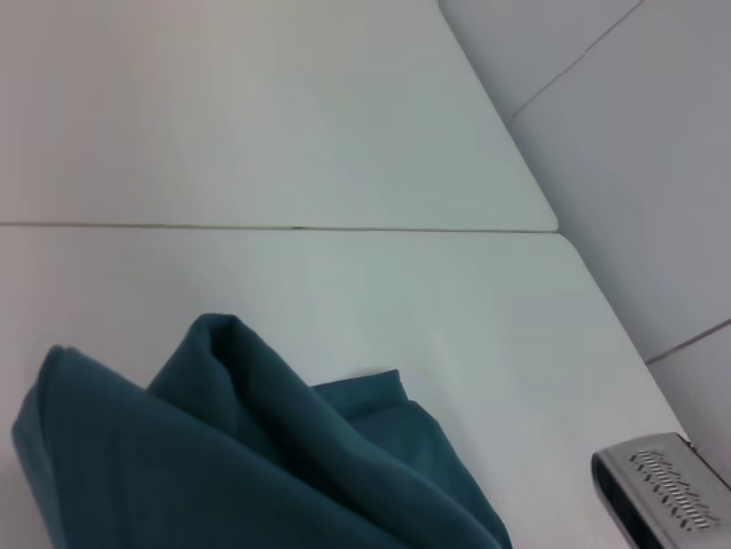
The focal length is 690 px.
Operator: Check if the point at (173,275) is closer to camera than the point at (577,17). True or false?
Robot: true
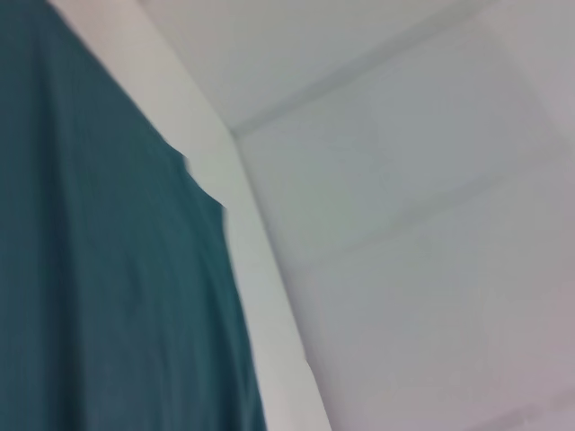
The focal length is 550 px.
Operator: Check if the point at (395,338) is closer to camera than the point at (400,67). True or false?
Robot: true
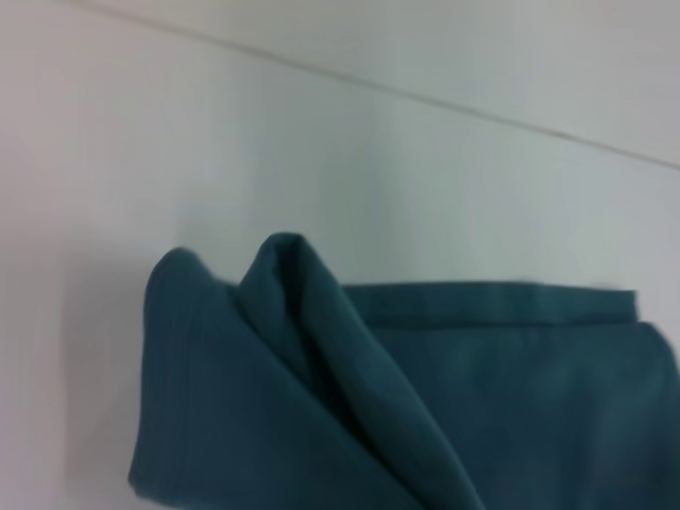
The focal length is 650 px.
Operator: Check if the point at (400,116) is closer to camera than the point at (122,320). True or false?
Robot: false
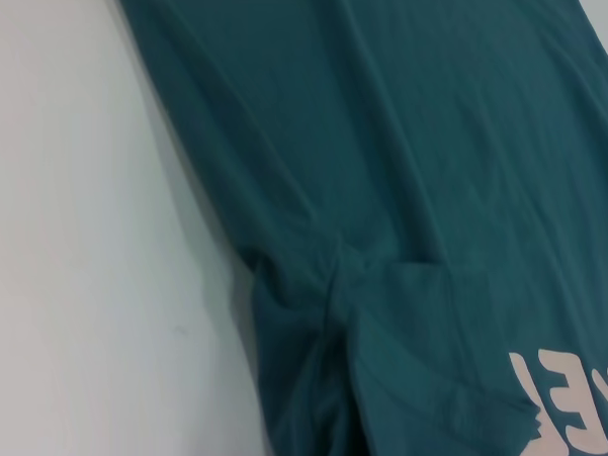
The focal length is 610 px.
Operator: Check if the point at (481,126) is closer to camera than the point at (30,159). True or false?
Robot: false
